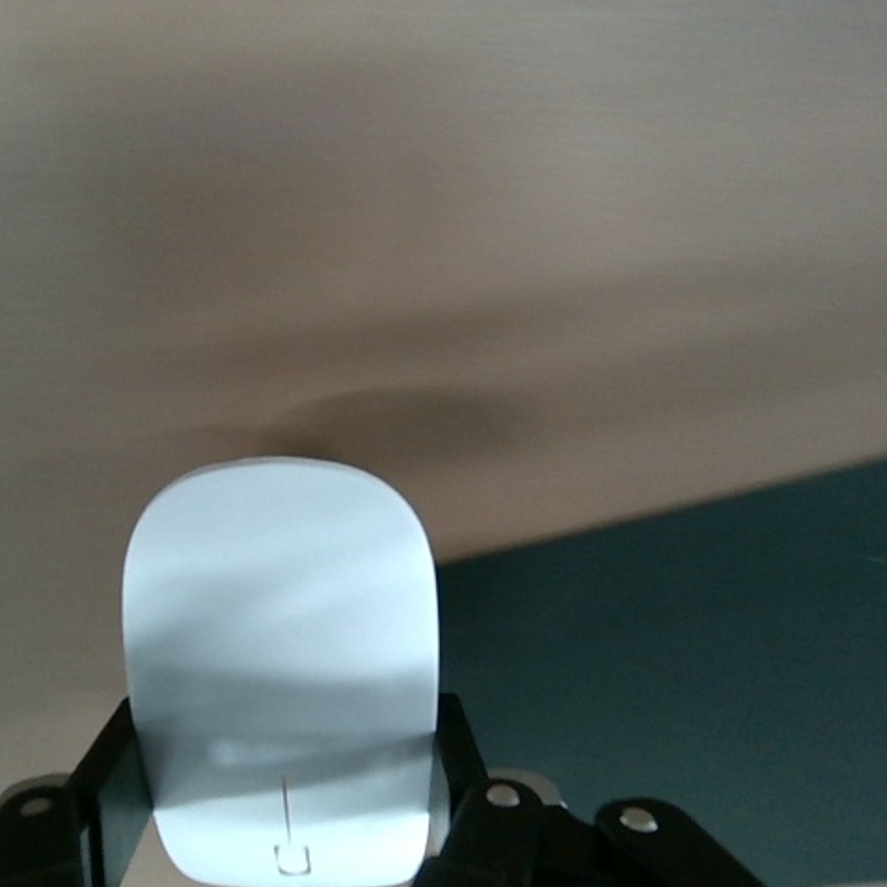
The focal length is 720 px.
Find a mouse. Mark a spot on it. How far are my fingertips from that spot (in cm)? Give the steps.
Where the fingertips would meet: pixel (292, 728), depth: about 16.4 cm
Mouse: pixel (280, 610), depth: about 13.7 cm
Forward = object depth - fingertip depth = 13.7 - 16.4 = -2.7 cm
Right of the fingertips: about -0.1 cm
Down from the fingertips: about -3.3 cm
Total distance = sqrt(forward^2 + right^2 + down^2) = sqrt((-2.7)^2 + (-0.1)^2 + (-3.3)^2) = 4.3 cm
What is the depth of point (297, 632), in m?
0.138
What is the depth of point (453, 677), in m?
0.193
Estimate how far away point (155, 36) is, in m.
0.126
